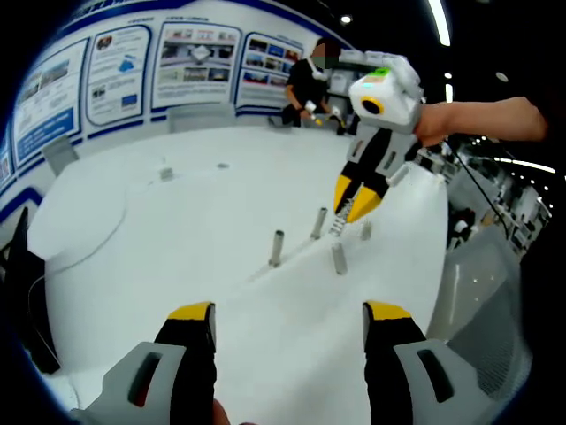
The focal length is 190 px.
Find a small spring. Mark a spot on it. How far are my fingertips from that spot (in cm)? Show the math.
Where the fingertips would meet: pixel (291, 305), depth: about 11.6 cm
Small spring: pixel (339, 223), depth: about 22.5 cm
Ahead = object depth - fingertip depth = 22.5 - 11.6 = 10.9 cm
Right of the fingertips: about 6.2 cm
Down from the fingertips: about -5.0 cm
Total distance = sqrt(ahead^2 + right^2 + down^2) = sqrt(10.9^2 + 6.2^2 + (-5.0)^2) = 13.5 cm
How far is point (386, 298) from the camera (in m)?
0.233
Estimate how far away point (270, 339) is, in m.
0.172
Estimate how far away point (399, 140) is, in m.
0.175
